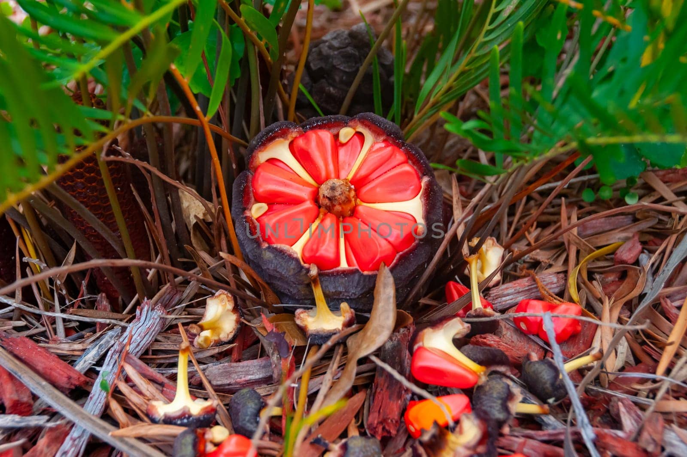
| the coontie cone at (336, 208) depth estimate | 20.1 centimeters. |
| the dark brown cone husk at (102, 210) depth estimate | 21.8 centimeters. |
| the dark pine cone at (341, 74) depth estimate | 27.7 centimeters. |
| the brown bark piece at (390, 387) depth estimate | 18.7 centimeters. |
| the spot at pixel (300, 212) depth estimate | 20.3 centimeters. |
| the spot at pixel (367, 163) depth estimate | 20.9 centimeters. |
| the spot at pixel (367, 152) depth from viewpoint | 21.4 centimeters. |
